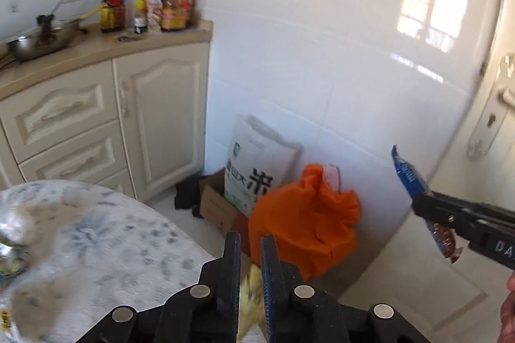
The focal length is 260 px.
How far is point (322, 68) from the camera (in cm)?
70.0
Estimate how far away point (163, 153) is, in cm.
109.7
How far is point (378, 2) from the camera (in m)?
0.49
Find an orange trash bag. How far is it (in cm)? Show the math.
Pixel: (306, 218)
Endpoints: (277, 187), (332, 267)
Apparent size = √((332 - 277)² + (267 - 187)²) = 97 px
Real size ≈ 29.6 cm
Depth = focal length × real size / apparent size = 260 × 29.6 / 97 = 79.3 cm
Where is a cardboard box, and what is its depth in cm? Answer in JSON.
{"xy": [219, 205], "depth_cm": 108.1}
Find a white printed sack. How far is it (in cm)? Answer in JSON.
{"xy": [256, 164], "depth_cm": 89.8}
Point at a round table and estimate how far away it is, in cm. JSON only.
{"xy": [115, 259], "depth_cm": 26.0}
